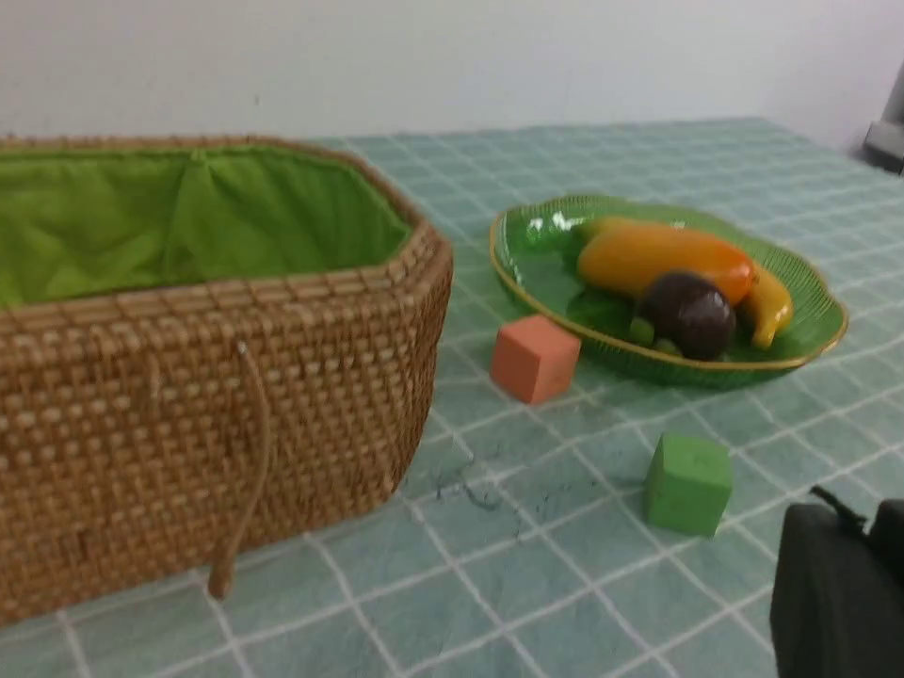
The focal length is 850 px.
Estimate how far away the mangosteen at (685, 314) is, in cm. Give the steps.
Real span ≈ 6.0 cm
Edge pixels: (638, 301), (733, 327)
Apparent span = √((733 - 638)² + (327 - 301)²) = 98 px
Distance from the camera = focal length × real span / apparent span = 850 × 6.0 / 98 = 52.0 cm
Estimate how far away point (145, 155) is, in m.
0.40
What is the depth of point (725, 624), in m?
0.36
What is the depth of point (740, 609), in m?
0.37
